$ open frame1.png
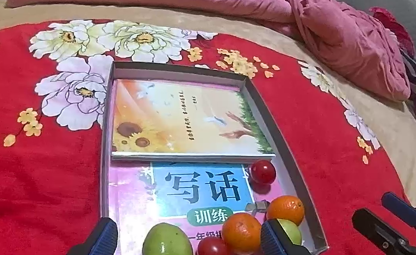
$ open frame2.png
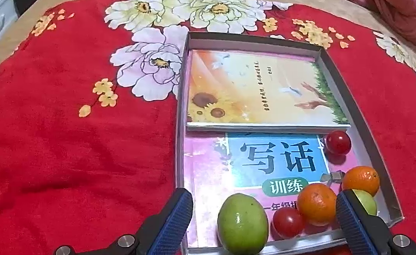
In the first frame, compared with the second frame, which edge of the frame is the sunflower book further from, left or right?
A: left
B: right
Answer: B: right
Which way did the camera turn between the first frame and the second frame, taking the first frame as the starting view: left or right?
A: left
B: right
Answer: A: left
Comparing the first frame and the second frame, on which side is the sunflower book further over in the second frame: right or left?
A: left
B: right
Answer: B: right
